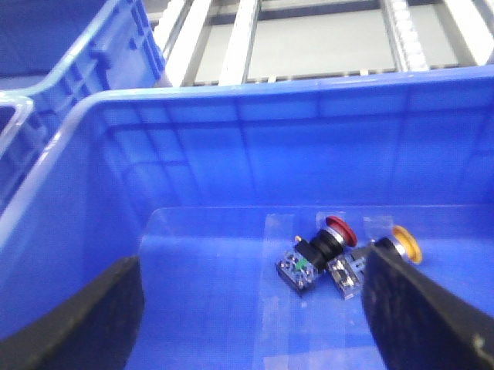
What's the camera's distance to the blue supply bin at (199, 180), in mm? 409mm.
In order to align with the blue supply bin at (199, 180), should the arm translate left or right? Left.
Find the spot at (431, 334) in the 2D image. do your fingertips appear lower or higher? Higher.
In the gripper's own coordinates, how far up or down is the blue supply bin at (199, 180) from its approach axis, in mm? Down by 77mm.
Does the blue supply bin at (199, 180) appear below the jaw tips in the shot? No.
